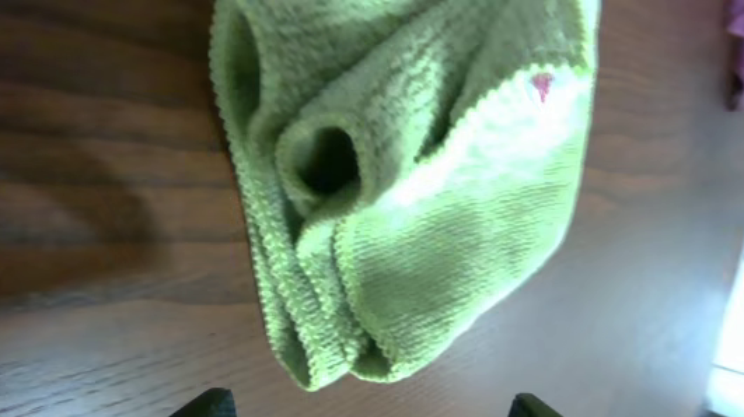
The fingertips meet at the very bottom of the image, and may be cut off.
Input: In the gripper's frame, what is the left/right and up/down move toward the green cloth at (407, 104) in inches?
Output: Approximately 0.4 inches right and 2.3 inches up.
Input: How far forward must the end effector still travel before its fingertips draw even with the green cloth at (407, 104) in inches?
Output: 1.3 inches or so.
